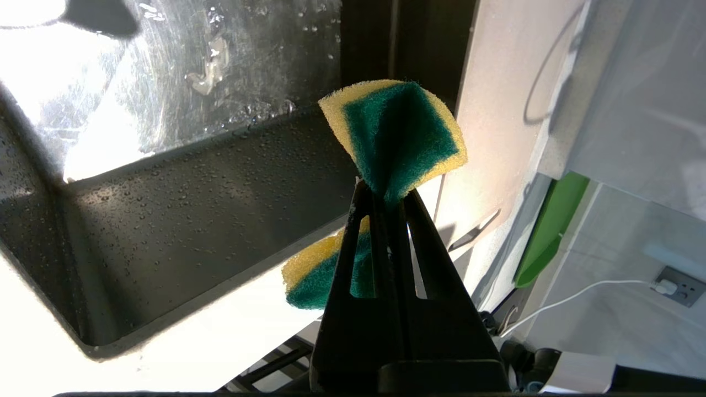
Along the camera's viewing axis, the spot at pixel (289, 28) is 436 mm out.
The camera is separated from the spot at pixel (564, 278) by 1147 mm.
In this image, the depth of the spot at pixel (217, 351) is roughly 284 mm.
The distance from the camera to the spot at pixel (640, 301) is 1020 mm.
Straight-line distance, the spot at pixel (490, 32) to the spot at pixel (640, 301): 1056 mm.
